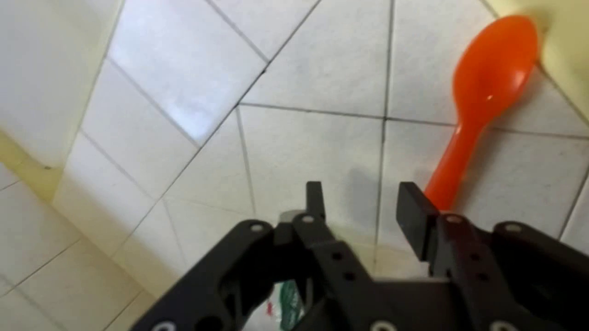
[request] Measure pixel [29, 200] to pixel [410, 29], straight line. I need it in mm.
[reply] 547 millimetres.
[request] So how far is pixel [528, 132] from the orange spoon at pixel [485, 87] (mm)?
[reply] 36 millimetres.
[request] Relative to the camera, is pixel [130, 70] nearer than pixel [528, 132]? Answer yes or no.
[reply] No.
